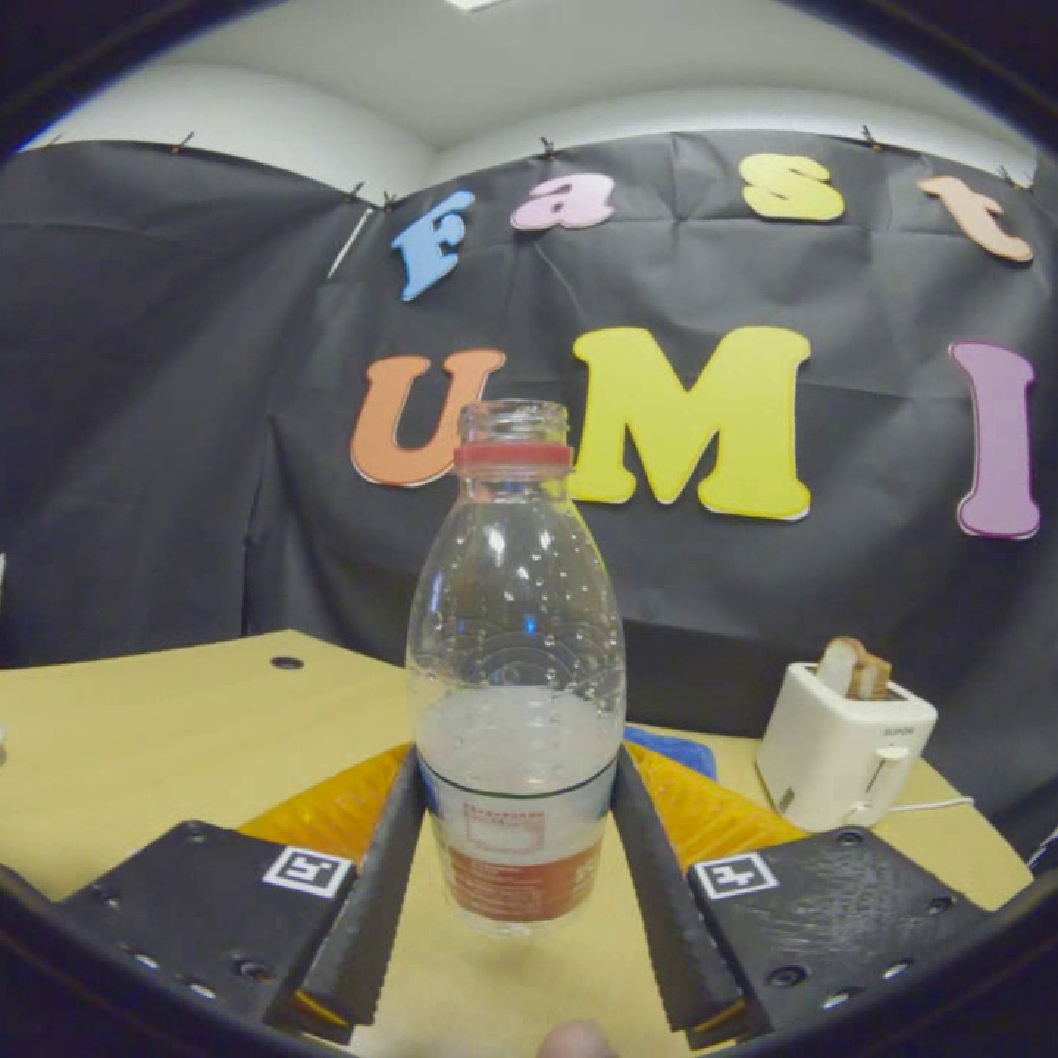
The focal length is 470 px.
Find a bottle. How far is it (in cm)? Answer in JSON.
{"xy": [513, 629], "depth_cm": 10.0}
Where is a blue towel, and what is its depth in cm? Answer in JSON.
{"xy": [676, 747], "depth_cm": 53.1}
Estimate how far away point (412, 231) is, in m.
1.082
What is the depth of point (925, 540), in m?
0.445
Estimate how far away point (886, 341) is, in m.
0.483
